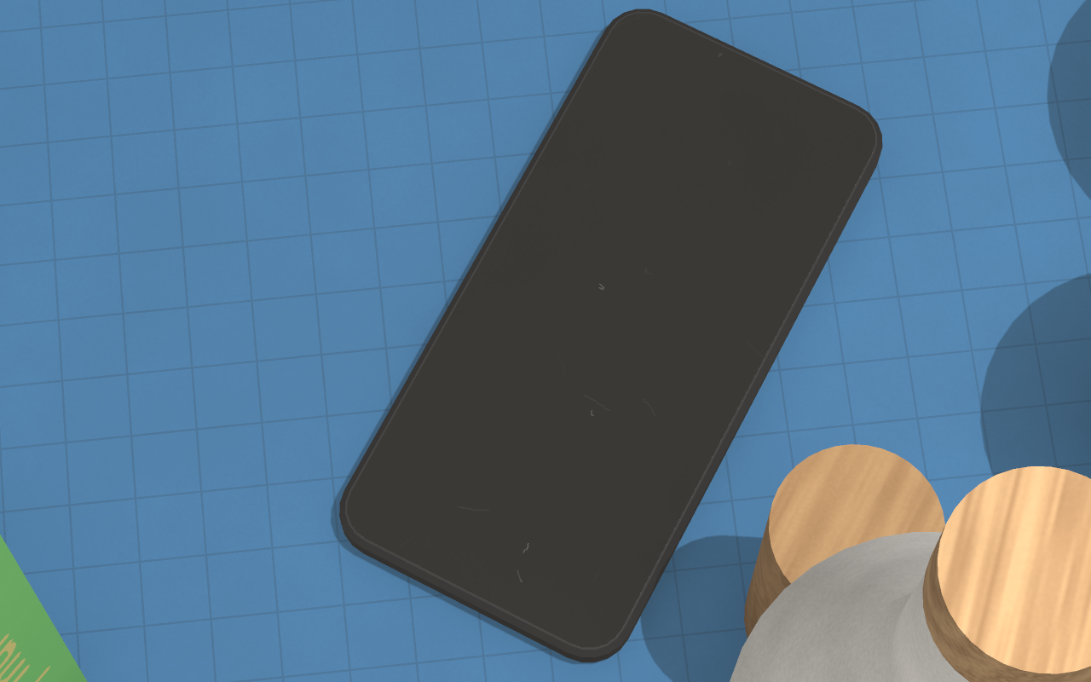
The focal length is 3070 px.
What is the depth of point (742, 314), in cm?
75.2
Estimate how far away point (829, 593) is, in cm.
52.5
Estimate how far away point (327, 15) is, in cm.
78.7
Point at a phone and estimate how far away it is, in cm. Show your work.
Position in the image: (611, 335)
Opposite edges: (465, 605), (753, 56)
Size in pixels = sqrt((753 - 465)**2 + (605 - 56)**2) = 620 px
Actual size ~ 15.9 cm
Distance from the camera = focal length * actual size / size in pixels = 3070 * 15.9 / 620 = 78.7 cm
